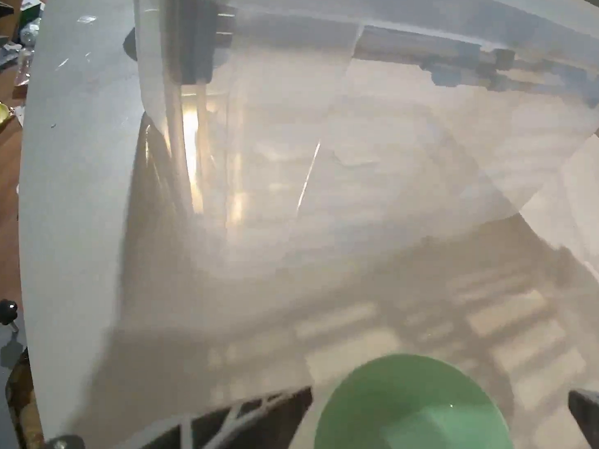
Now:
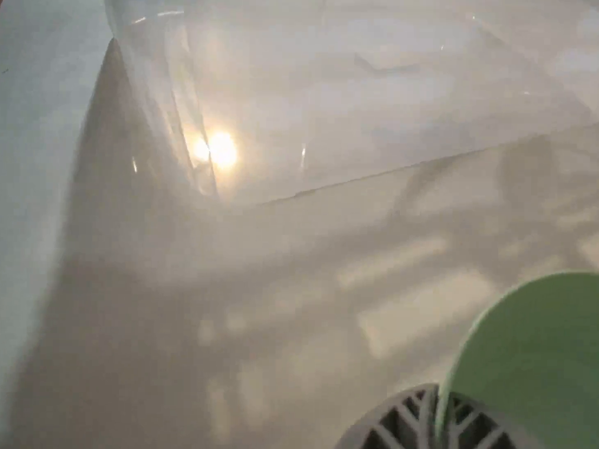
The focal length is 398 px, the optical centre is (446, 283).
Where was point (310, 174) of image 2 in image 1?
[287, 260]
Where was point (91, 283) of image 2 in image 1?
[141, 320]
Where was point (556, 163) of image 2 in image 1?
[468, 251]
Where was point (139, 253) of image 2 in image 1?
[172, 303]
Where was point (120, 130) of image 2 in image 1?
[155, 205]
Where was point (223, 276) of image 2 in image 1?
[226, 323]
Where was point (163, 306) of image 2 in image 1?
[188, 340]
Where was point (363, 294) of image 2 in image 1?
[312, 342]
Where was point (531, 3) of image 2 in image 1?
[441, 168]
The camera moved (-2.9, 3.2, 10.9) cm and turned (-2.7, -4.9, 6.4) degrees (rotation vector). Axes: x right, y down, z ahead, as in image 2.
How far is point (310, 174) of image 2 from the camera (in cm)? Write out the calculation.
Same point in image 1: (287, 260)
Lens distortion: small
Corrected for the turn = (287, 260) rotated by (2.7, 4.9, -6.4) degrees = (322, 258)
Disparity in y = 258 - 174 = 84 px
Pixels from centre = 258 - 283 = -25 px
Depth = (focal length * move down - pixels from centre * move ahead) / disparity = (398 * 3.2 - (-25) * 10.9) / 84 = (1273.6 - (-272.5)) / 84 = 1546.1 / 84 = 18.4 cm
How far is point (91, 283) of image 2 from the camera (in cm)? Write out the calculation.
Same point in image 1: (141, 320)
Lens distortion: too large to triangulate
Estimated depth ~ 13.7 cm
